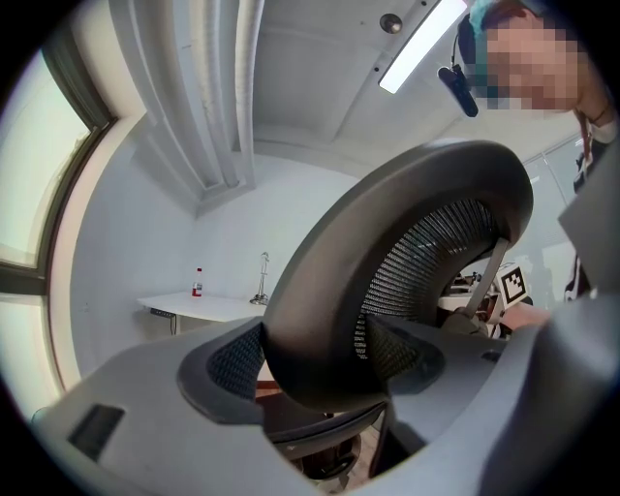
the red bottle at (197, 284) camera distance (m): 0.83
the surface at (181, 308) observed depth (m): 0.58
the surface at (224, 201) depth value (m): 1.33
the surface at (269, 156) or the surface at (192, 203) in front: surface at (192, 203)
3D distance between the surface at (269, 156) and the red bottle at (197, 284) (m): 1.61
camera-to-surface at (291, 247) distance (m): 1.42
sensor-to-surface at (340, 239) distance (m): 0.07
